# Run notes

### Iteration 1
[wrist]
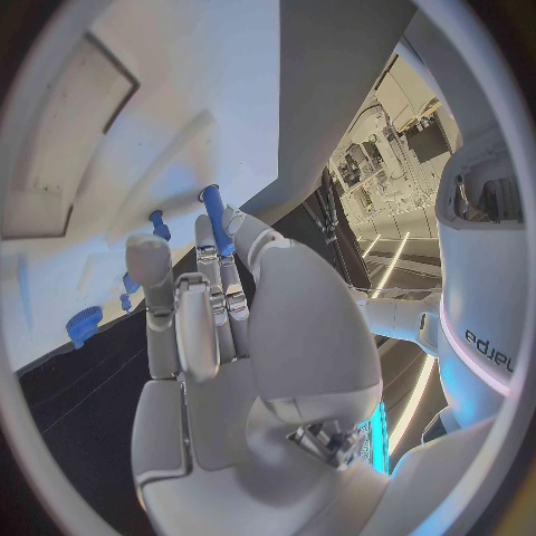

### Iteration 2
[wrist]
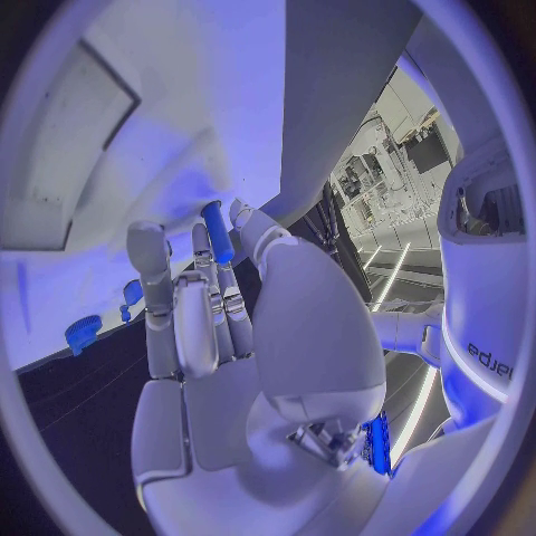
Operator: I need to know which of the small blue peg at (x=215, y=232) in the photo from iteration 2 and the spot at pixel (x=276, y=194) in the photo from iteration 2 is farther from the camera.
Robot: The spot at pixel (x=276, y=194) in the photo from iteration 2.
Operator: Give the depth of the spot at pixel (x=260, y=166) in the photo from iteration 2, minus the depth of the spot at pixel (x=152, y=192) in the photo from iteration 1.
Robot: 0.048 meters.
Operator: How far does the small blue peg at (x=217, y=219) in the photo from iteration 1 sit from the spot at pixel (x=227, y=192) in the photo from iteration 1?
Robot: Approximately 0.051 meters.
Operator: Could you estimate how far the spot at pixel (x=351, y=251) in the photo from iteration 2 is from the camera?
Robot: Approximately 1.439 meters.
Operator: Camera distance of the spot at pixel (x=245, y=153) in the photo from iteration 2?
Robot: Approximately 0.101 meters.
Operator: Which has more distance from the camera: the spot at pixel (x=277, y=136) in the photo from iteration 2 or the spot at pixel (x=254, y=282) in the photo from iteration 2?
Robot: The spot at pixel (x=254, y=282) in the photo from iteration 2.
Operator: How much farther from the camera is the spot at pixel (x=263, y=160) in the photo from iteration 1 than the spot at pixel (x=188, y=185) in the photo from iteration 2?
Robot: 0.057 meters.
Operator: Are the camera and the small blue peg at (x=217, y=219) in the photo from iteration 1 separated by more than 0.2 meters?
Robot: Nope.
